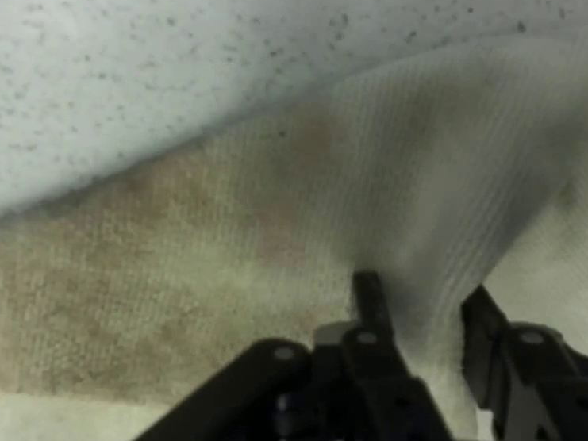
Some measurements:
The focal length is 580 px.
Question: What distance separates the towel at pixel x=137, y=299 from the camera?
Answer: 15.5 cm.

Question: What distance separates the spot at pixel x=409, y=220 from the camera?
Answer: 15.6 cm.

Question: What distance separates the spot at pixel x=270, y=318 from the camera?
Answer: 16.1 cm.

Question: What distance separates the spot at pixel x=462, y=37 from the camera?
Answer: 16.0 cm.

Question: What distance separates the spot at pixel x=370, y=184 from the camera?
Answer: 15.5 cm.

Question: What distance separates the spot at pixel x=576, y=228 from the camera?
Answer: 16.3 cm.

